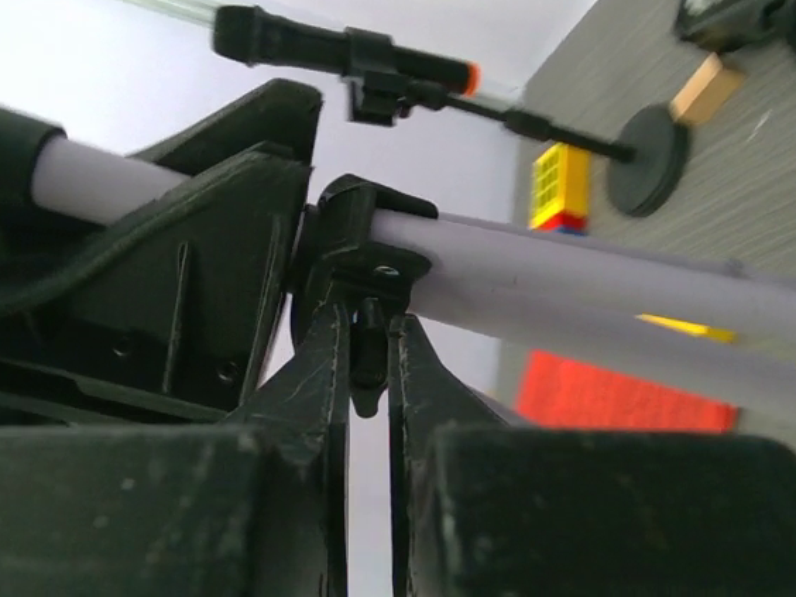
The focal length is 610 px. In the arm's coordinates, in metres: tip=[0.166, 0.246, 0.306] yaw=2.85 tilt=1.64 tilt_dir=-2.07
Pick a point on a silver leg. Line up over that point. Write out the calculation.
Silver leg: pixel (631, 308)
Spot straight below the gripper: (373, 329)
Offset right in the picture ≈ 0.022 m
Offset up in the picture ≈ 0.007 m
Picture right, in the arm's axes = (cos(yaw), sin(yaw)) = (cos(2.85), sin(2.85)) = (-0.958, 0.287)
Picture up, in the arm's axes = (-sin(yaw), cos(yaw)) = (-0.287, -0.958)
Move = offset right × picture right + offset up × picture up = 0.022 × (-0.958, 0.287) + 0.007 × (-0.287, -0.958) = (-0.023, 0.000) m
New position = tip + move = (0.166, 0.246) + (-0.023, 0.000) = (0.143, 0.246) m
Length of the move = √((-0.023)² + 0.000²) = 0.023 m
Lined up already (within 0.02 m)? 0.023 ≥ 0.02, so no
